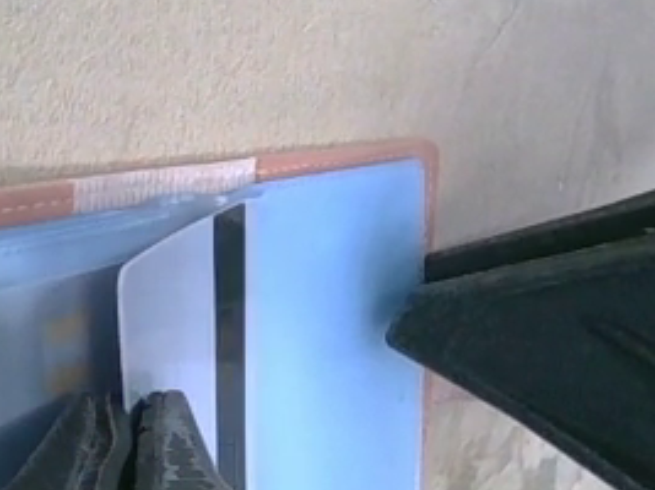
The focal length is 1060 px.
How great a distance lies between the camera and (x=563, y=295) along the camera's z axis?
0.640 ft

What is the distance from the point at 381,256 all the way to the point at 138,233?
0.067m

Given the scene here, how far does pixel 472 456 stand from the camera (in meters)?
0.274

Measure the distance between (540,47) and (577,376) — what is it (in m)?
0.098

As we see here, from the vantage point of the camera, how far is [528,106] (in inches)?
10.36

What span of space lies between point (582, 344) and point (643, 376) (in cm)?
1.2

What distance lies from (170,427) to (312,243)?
7.8 centimetres

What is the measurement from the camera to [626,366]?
0.195 m

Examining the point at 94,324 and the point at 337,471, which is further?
the point at 337,471

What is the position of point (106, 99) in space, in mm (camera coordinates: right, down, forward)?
(-34, -22, 159)

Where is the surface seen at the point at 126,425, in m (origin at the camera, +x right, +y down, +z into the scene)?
(-0.025, 0.022, 0.129)

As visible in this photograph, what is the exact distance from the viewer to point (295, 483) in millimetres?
201

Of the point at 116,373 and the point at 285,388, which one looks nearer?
the point at 116,373

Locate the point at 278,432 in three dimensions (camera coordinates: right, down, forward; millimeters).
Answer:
(-10, 35, 195)

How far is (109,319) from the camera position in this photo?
15.4 cm

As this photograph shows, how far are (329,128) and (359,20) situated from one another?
0.86 inches

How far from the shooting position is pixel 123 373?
156 mm

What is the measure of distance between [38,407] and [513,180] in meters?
0.153

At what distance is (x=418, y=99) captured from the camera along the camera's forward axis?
0.740 ft

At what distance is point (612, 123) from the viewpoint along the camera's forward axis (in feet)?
0.995
